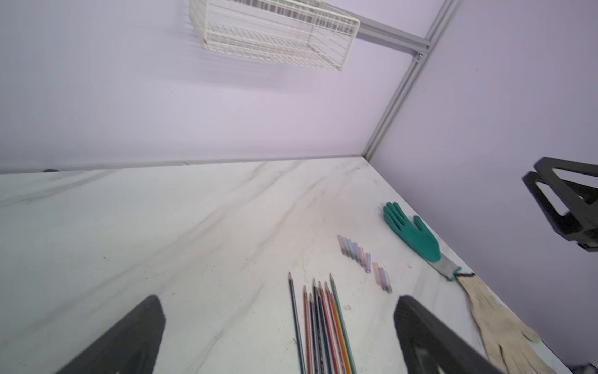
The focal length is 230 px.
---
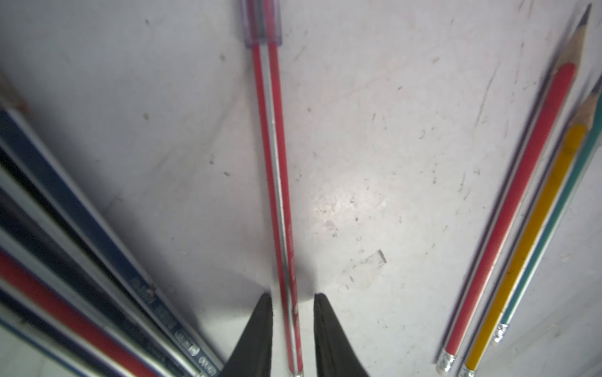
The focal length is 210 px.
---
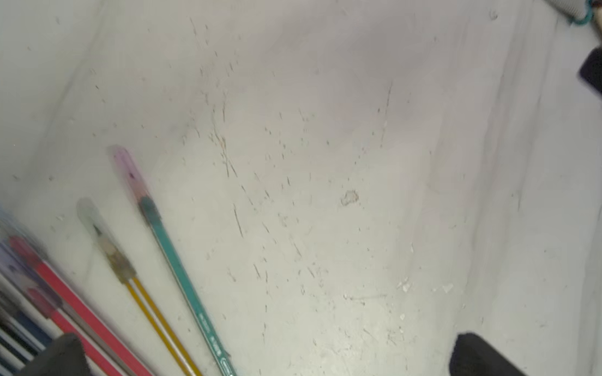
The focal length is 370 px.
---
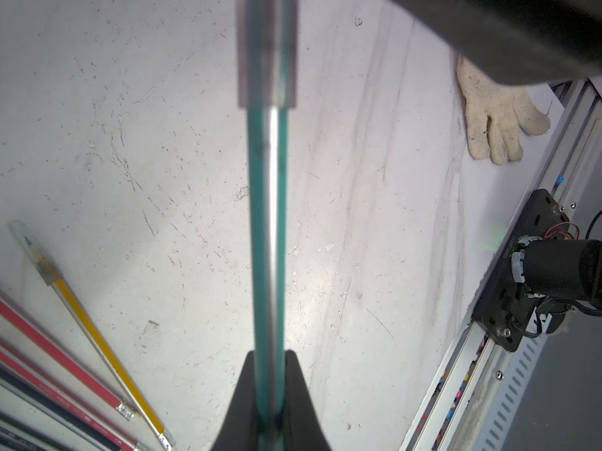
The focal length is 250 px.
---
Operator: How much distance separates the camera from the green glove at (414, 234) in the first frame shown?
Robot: 663 mm
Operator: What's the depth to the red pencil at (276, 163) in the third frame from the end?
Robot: 75 mm
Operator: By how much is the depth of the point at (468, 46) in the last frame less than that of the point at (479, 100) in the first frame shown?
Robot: 611 mm
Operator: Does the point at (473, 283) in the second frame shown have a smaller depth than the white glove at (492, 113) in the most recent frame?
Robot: yes
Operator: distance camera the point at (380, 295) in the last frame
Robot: 278 mm
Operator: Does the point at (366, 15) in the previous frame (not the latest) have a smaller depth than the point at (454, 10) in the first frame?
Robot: yes
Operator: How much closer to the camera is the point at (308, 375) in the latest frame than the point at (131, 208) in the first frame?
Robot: 210 mm
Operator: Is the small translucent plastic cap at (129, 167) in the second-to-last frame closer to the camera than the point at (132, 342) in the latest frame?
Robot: no
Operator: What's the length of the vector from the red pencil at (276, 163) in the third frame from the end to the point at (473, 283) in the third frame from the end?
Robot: 126 mm
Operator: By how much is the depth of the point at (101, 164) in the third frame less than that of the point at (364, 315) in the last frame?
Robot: 50 mm
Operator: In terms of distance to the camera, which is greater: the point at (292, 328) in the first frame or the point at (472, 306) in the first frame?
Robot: the point at (472, 306) in the first frame
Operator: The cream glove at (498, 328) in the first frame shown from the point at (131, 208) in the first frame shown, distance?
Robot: 807 mm
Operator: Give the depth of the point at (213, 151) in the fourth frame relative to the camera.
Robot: 218 mm
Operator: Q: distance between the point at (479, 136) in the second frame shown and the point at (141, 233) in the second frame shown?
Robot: 138 mm
